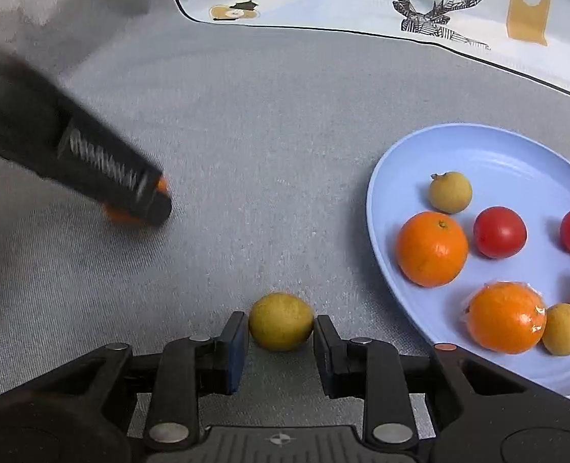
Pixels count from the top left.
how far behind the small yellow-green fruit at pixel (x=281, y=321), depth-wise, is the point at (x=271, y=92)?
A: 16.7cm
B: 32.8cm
A: 16.7cm
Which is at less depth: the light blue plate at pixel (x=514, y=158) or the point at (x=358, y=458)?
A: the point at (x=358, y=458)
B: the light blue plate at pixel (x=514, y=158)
A: the point at (x=358, y=458)
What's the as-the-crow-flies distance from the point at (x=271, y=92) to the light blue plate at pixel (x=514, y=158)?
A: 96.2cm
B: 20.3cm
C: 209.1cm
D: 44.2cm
B: 20.3cm
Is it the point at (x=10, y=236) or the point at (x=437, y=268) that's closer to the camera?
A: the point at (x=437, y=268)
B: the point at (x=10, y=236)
A: the point at (x=437, y=268)
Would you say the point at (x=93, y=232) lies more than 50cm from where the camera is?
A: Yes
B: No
B: No
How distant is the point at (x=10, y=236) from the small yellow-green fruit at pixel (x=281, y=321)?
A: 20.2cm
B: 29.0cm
A: 20.2cm
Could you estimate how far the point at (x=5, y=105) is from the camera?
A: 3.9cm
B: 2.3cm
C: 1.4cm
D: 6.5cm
D: 6.5cm
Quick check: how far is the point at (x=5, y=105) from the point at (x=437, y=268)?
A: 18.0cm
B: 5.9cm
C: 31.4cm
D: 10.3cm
A: 18.0cm
